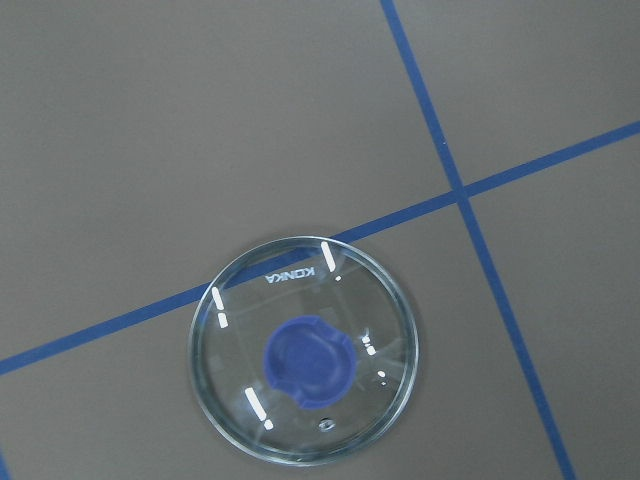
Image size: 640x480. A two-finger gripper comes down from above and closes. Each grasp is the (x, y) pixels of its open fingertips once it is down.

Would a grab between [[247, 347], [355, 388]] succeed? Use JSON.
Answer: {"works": true}

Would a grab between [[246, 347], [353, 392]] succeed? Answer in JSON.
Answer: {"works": true}

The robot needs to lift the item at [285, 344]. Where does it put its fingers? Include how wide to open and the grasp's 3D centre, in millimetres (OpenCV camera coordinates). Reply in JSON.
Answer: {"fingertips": [[251, 369], [362, 336]], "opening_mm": 84, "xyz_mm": [-9, 81, 337]}

